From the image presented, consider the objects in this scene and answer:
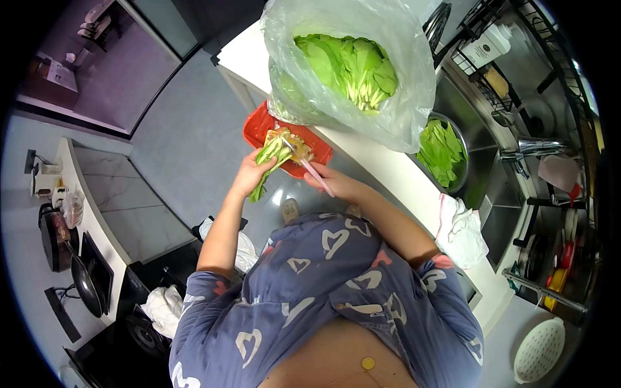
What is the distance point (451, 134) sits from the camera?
0.635 m

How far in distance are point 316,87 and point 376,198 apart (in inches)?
9.67

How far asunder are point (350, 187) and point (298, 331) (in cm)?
29.3

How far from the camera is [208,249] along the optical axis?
369 mm

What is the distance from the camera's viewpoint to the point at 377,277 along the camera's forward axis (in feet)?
0.838

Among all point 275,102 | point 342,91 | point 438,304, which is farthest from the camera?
point 275,102

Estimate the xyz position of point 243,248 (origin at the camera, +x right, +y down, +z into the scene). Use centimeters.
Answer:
(-44.3, 34.7, 132.8)

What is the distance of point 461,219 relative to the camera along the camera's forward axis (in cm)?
46.6

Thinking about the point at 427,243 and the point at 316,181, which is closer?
the point at 427,243

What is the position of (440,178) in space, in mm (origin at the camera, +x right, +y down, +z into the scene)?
(543, -83, 672)

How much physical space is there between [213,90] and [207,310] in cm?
134.4

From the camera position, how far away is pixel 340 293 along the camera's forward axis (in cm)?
23.7

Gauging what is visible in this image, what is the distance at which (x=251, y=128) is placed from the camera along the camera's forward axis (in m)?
0.603

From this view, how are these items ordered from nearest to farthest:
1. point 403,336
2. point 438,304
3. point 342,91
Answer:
point 403,336
point 438,304
point 342,91

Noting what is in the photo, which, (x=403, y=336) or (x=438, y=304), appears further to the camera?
(x=438, y=304)

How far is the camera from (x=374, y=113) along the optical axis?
40.2 centimetres

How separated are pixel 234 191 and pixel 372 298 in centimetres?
34.7

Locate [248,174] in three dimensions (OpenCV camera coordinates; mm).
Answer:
(-132, -55, 435)

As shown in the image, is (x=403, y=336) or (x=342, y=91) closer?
(x=403, y=336)

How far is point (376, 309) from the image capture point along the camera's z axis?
18.4 cm

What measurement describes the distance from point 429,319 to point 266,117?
0.659 meters

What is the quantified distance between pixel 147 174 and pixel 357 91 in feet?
5.736

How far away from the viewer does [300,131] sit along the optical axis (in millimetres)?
716
